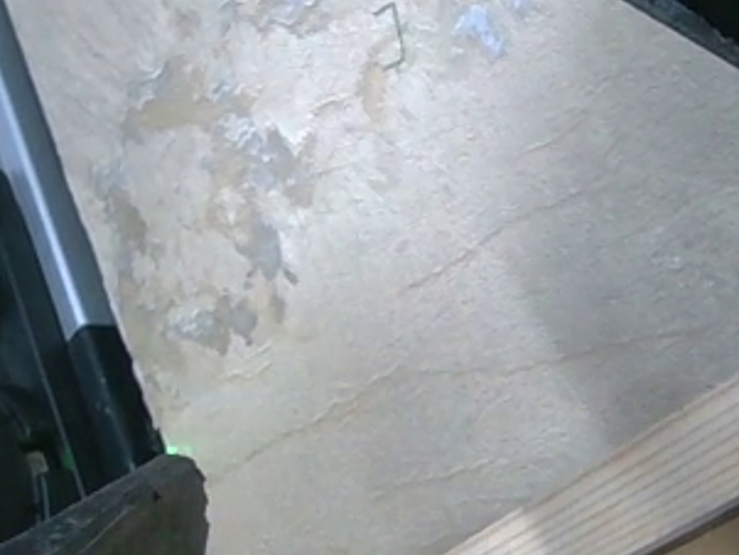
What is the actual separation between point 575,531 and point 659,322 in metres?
0.039

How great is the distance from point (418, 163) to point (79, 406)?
0.133 metres

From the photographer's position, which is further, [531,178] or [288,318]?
[288,318]

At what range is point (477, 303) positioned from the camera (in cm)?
20.6

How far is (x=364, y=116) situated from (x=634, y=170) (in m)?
0.070

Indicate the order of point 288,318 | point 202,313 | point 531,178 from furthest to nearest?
point 202,313 > point 288,318 > point 531,178

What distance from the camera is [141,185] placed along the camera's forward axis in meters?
0.293

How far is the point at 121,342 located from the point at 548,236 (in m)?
0.151

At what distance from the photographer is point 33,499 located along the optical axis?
28.6cm

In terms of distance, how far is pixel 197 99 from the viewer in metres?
0.276

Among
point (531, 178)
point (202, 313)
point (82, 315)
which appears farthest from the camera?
point (82, 315)

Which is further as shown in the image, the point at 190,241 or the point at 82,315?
the point at 82,315

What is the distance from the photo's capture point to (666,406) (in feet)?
0.573

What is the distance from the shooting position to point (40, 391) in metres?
0.303

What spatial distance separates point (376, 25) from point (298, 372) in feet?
0.254

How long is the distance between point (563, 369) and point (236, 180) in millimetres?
105

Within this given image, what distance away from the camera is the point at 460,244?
21.1 centimetres

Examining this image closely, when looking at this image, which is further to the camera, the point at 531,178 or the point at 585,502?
the point at 531,178

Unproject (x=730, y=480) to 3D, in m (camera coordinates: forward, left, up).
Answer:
(0.145, -0.051, -0.029)

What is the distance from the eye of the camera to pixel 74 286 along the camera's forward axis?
1.023 ft

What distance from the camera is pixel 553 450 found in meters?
0.192

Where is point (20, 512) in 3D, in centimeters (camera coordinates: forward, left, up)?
(28.4, 8.9, -6.1)

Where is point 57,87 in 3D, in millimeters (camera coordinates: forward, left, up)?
(327, 88, 54)
